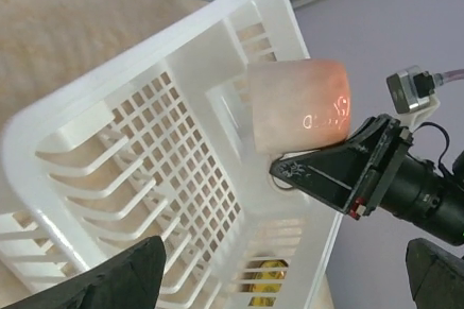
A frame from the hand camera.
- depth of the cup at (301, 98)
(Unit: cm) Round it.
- 36 cm
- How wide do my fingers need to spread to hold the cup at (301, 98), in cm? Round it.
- 9 cm
